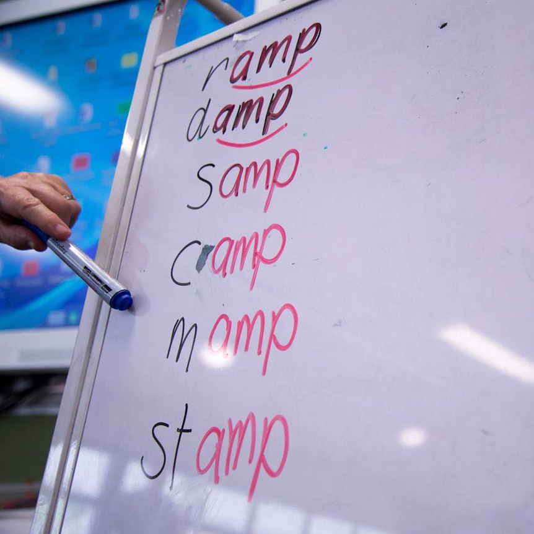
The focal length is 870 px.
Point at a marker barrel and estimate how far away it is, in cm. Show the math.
Position in the image: (87, 270)
Opposite edges: (22, 220), (129, 306)
Apparent size = sqrt((129 - 22)^2 + (306 - 220)^2) = 137 px
Physical size ≈ 11.5 cm
Depth = focal length * physical size / apparent size = 870 * 11.5 / 137 = 73.0 cm
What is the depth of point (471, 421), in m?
0.54
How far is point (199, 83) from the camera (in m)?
0.77
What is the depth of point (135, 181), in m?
0.78
